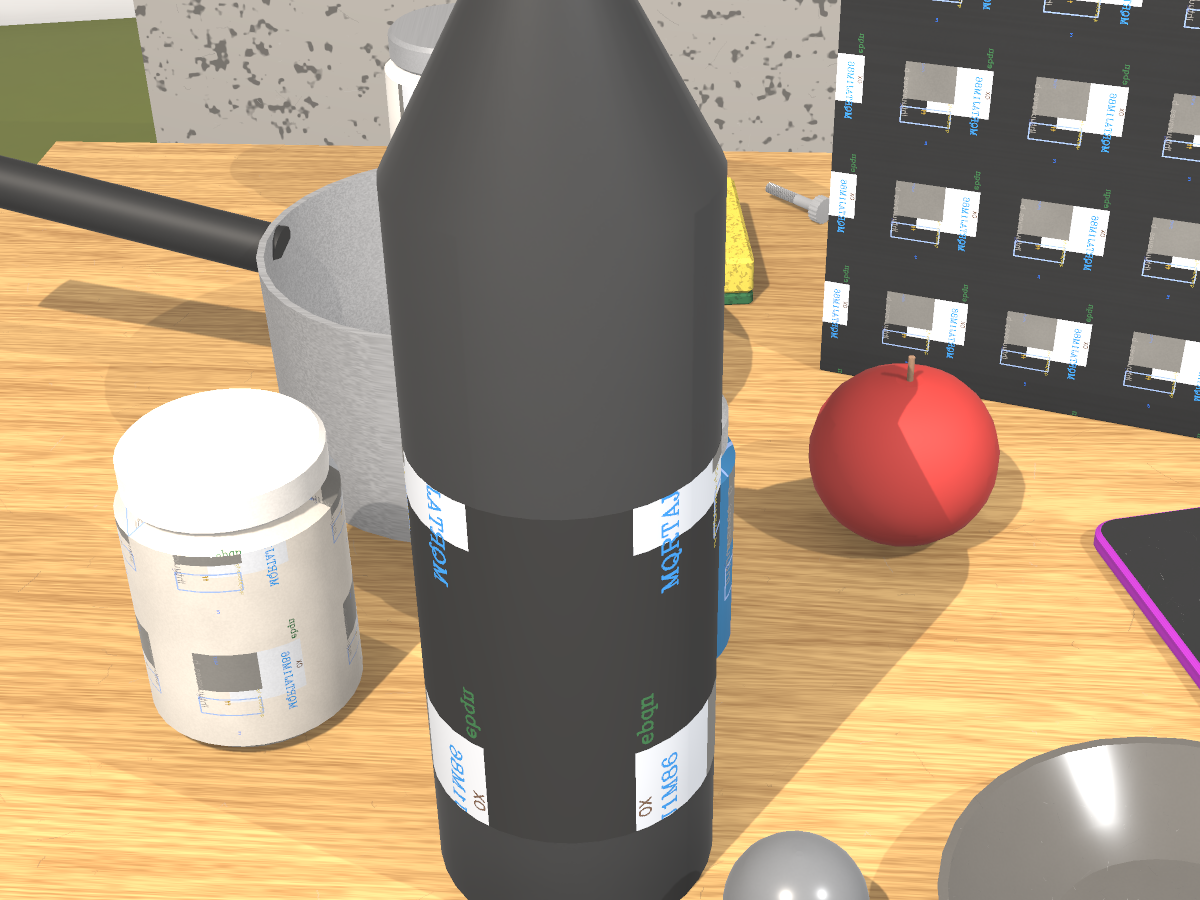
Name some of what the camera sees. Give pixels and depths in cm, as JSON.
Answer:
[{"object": "bolt", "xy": [812, 206], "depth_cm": 92.7}]

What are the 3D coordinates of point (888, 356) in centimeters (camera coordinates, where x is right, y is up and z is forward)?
(13.0, 4.2, 78.8)

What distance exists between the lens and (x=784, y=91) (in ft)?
3.95

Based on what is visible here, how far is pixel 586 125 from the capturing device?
399 millimetres

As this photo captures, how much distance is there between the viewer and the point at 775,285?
87.6cm

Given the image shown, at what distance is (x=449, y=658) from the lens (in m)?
0.49

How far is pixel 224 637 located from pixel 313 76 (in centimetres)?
73.8

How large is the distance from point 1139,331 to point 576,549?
377mm

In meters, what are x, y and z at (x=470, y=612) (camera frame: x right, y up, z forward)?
(-0.035, -0.044, 0.470)

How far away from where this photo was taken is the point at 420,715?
2.011 ft

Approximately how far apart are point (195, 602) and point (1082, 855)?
0.954 ft

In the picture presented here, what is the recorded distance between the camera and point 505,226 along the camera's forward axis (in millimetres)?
402

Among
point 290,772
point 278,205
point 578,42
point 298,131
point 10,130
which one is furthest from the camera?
point 10,130

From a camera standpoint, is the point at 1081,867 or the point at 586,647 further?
the point at 1081,867

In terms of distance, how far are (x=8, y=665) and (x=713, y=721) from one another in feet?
0.91

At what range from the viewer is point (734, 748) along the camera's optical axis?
1.955 feet

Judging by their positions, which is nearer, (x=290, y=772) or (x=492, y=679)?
(x=492, y=679)

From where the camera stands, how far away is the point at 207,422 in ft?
1.90
